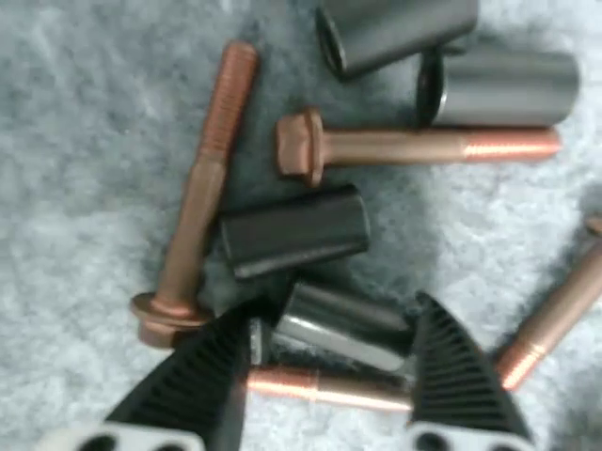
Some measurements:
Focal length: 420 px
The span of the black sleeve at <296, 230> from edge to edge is 1.6 centimeters.
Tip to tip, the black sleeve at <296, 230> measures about 3.3 centimeters.
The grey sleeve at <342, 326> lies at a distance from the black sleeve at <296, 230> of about 2.8 centimeters.
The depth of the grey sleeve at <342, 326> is 10.5 centimeters.
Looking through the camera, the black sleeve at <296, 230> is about 9.7 centimeters away.
